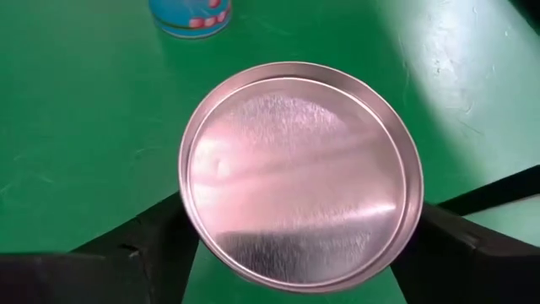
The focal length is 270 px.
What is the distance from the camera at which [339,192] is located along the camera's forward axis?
0.264 ft

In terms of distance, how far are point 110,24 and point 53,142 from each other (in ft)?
0.39

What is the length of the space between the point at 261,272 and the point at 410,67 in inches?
9.46

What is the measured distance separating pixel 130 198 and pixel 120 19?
0.17 m

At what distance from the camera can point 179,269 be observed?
80mm

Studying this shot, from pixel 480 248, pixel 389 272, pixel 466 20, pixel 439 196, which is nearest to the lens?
pixel 480 248

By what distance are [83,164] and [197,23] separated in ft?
0.44

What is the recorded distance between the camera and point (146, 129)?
7.64 inches

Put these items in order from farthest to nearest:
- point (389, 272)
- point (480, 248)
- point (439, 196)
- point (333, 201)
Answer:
point (439, 196) > point (389, 272) > point (333, 201) > point (480, 248)

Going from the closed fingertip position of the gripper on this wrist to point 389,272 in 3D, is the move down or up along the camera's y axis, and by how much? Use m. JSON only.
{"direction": "down", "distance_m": 0.053}

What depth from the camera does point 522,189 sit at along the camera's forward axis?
19.5 cm

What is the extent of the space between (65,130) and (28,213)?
58 millimetres

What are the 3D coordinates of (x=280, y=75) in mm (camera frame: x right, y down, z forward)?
(5, -26, 90)

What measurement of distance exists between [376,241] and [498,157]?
201mm

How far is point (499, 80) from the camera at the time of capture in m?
0.24

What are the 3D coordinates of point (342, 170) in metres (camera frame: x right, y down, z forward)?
(0.024, 0.005, 0.084)

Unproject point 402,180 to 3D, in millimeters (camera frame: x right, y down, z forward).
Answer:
(41, 8, 81)

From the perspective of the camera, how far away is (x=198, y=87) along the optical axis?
21.3cm

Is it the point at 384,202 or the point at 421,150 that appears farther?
the point at 421,150

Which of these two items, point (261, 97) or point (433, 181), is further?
point (433, 181)

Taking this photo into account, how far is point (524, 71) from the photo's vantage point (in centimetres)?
25.2

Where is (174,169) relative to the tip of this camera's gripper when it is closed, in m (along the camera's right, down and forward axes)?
(-0.072, -0.008, 0.074)

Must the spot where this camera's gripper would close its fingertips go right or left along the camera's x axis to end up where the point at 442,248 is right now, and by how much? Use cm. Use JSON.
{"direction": "right", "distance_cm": 3.4}

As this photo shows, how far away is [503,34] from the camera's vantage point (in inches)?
10.78

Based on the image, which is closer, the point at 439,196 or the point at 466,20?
the point at 439,196

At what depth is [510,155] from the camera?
21.0 centimetres

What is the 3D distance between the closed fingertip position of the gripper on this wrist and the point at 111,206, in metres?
0.12
